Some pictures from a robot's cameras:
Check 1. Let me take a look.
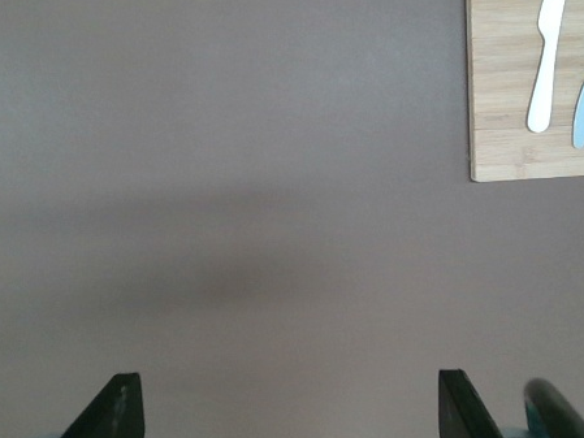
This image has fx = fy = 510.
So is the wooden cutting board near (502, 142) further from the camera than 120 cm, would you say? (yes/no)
no
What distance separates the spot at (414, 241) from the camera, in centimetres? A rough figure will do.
roughly 54 cm
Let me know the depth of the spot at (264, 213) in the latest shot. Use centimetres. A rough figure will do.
roughly 55 cm
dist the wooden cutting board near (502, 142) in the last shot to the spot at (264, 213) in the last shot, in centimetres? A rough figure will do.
roughly 26 cm
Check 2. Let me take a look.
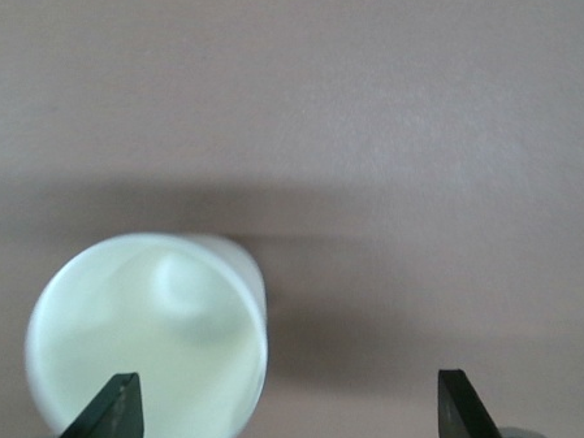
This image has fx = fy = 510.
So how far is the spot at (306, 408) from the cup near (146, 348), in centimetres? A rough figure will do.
roughly 8 cm
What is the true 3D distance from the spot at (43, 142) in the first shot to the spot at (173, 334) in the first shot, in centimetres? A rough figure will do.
roughly 25 cm
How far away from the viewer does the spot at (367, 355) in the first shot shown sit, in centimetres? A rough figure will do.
roughly 57 cm
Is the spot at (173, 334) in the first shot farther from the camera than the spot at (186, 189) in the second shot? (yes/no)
yes
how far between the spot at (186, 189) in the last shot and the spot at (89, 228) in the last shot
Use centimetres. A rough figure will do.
roughly 5 cm
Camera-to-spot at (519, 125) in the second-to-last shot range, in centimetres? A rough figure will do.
roughly 50 cm
